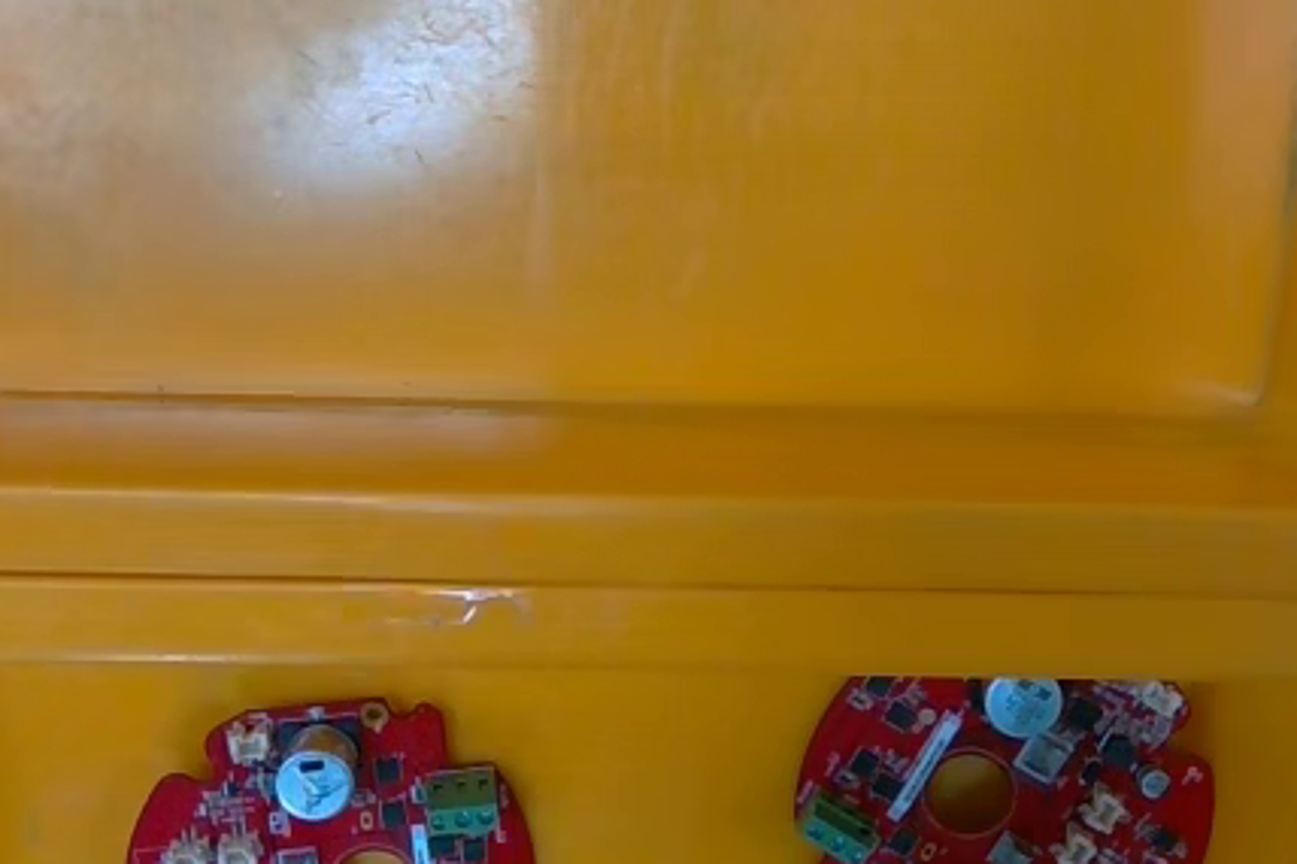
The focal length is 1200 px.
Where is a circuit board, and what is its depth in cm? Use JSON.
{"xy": [1089, 826], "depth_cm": 26.2}
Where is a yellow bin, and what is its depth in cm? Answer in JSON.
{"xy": [513, 225], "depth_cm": 24.0}
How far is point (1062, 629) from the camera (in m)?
0.196
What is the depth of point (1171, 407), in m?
0.251
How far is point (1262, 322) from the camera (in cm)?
24.6
